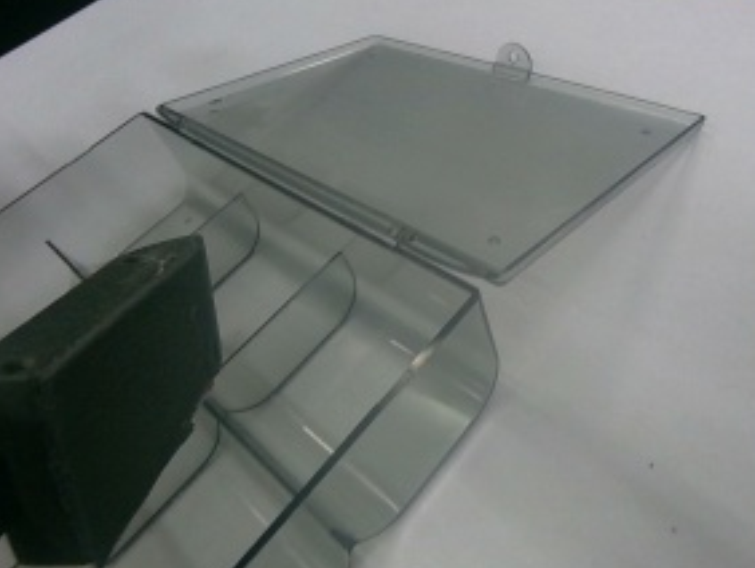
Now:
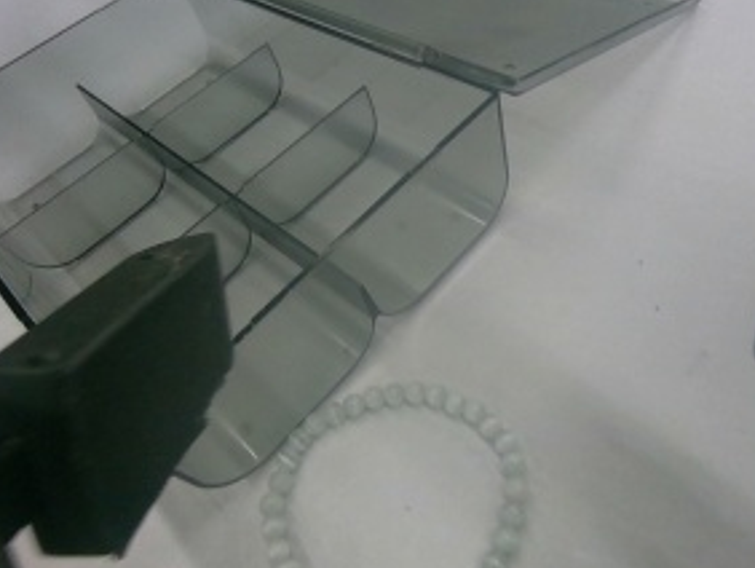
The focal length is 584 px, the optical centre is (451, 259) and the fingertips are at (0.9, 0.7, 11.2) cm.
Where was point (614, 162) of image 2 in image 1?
[617, 329]
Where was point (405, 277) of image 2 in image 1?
[385, 494]
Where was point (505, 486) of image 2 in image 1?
out of view
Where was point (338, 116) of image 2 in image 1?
[319, 278]
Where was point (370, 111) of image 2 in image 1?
[349, 273]
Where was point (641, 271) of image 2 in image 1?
[652, 478]
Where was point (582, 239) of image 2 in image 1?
[583, 433]
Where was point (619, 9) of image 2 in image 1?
[617, 136]
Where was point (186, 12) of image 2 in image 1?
[162, 150]
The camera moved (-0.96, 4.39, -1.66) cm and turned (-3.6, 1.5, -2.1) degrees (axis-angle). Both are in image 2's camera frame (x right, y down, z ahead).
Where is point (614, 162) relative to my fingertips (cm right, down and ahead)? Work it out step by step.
In image 1: (617, 329)
Lens distortion: small
Without the rotation = (617, 329) rotated by (3.6, -1.5, 2.1) degrees = (598, 297)
Parallax in y = 297 − 162 = 135 px
Pixels from centre = 297 − 259 = 38 px
Depth = (focal length × move down − pixels from centre × move ahead) ÷ parallax = (584 × 4.39 − 38 × (-1.66)) ÷ 135 = (2563.76 − (-63.08)) ÷ 135 = 2626.84 ÷ 135 = 19.5 cm
Right of the camera = (x − centre x) × depth ÷ focal length = (614 − 451) × 19.5 ÷ 584 = 5.4 cm
Down from the camera = (y − centre y) × depth ÷ focal length = (162 − 259) × 19.5 ÷ 584 = -3.2 cm
Offset = (right, down, depth) − fingertips = (5.4, -3.2, 19.5) − (0.9, 0.7, 11.2) = (4.5, -3.9, 8.3) cm
Would the fingertips close on that exact spot? no
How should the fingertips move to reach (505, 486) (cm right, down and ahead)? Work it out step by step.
In image 1: out of view, so can't triangulate
Estimated depth ≈ 13.9 cm
Right of the camera = (x − centre x) × depth ÷ focal length = (505 − 451) × 13.9 ÷ 584 = 1.3 cm
Down from the camera = (y − centre y) × depth ÷ focal length = (486 − 259) × 13.9 ÷ 584 = 5.4 cm
Offset = (right, down, depth) − fingertips = (1.3, 5.4, 13.9) − (0.9, 0.7, 11.2) = (0.4, 4.7, 2.7) cm
Would the fingertips close on that exact spot? no
